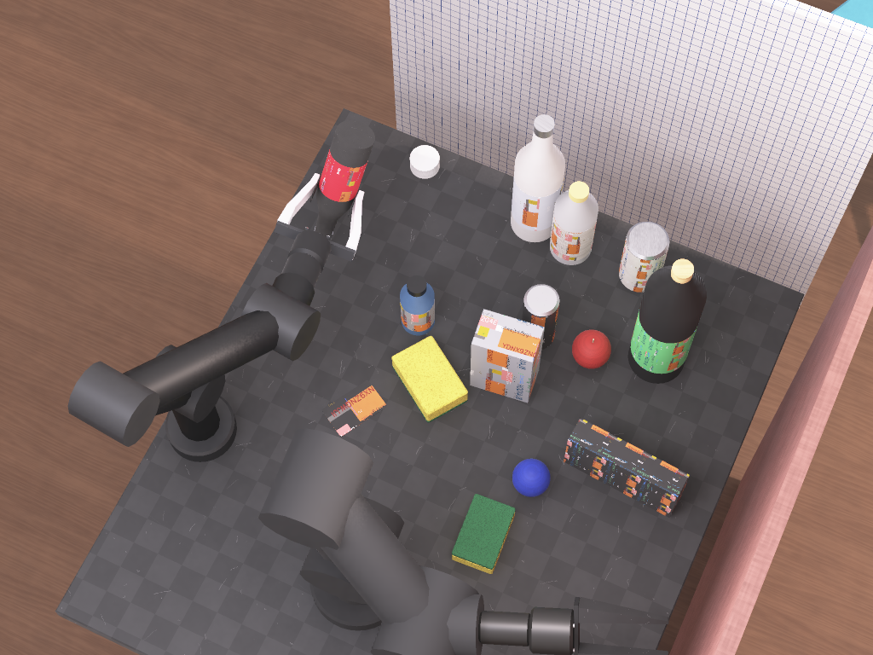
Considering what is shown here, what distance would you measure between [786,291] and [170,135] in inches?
66.12

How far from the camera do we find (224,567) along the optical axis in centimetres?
235.8

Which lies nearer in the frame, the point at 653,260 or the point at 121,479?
the point at 653,260

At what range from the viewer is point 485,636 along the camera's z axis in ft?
6.64

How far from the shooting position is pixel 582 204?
2415mm

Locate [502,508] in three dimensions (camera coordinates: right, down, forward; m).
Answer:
(0.097, 0.266, 2.359)

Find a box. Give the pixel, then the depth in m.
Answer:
(625, 467), 2.311 m

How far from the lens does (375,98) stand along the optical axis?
3722 millimetres

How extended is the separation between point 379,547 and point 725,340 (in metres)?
0.78

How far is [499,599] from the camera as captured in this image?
2336 mm

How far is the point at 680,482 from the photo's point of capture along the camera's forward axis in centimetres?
230.1

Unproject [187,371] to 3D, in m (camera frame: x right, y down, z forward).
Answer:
(-0.329, 0.058, 2.120)

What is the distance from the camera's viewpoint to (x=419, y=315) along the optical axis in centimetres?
243.8

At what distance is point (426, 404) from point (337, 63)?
154.5 cm

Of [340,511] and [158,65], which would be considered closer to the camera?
[340,511]

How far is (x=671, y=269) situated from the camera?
2218 millimetres

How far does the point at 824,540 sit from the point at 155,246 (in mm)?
1571

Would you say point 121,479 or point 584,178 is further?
point 121,479

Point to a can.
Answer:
(643,254)
